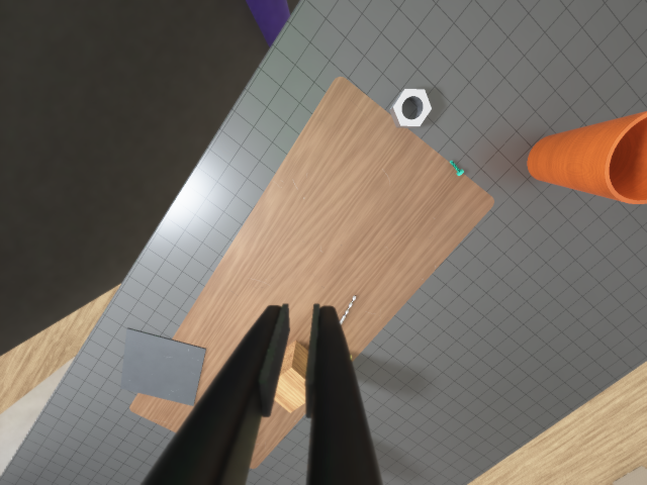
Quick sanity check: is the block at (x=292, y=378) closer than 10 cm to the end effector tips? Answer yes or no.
no

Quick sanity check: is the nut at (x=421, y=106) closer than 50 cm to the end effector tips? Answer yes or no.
yes

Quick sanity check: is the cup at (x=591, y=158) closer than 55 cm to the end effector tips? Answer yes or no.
yes

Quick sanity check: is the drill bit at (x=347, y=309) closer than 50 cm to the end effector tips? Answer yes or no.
yes

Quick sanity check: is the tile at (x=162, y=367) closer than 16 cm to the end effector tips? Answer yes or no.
no

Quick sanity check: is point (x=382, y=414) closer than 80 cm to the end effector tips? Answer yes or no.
yes

